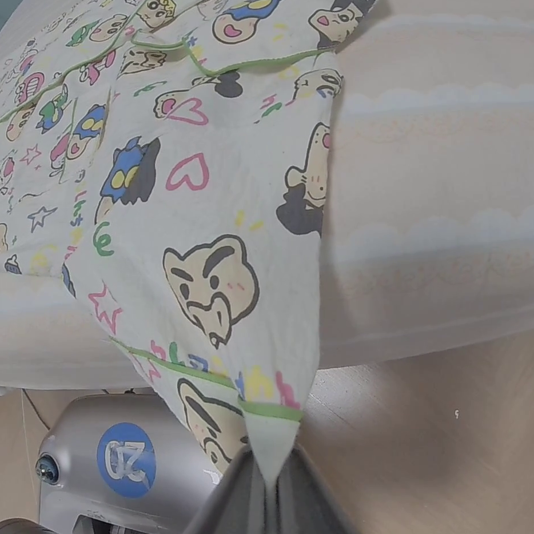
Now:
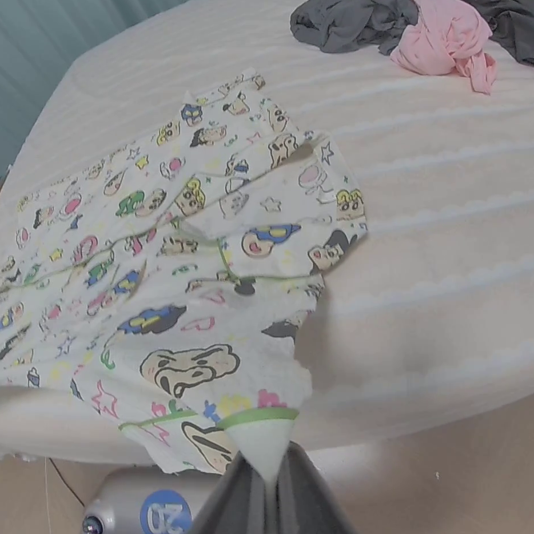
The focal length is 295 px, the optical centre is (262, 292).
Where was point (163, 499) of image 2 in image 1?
[123, 435]
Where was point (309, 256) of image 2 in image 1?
[310, 25]
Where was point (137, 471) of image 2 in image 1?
[101, 399]
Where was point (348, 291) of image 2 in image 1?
[377, 82]
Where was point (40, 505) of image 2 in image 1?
[18, 444]
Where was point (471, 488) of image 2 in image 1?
[493, 430]
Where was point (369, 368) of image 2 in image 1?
[424, 194]
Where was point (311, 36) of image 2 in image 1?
out of view
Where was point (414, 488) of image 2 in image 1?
[429, 426]
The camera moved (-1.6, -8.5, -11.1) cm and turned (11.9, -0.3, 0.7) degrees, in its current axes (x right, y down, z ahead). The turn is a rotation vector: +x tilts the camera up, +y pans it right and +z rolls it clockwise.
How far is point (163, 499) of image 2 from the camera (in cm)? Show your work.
In image 1: (123, 435)
Lens distortion: too large to triangulate
Depth by eye ≈ 40.1 cm
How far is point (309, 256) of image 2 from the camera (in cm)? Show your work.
In image 1: (310, 25)
Lens distortion: too large to triangulate
Depth by eye ≈ 26.3 cm
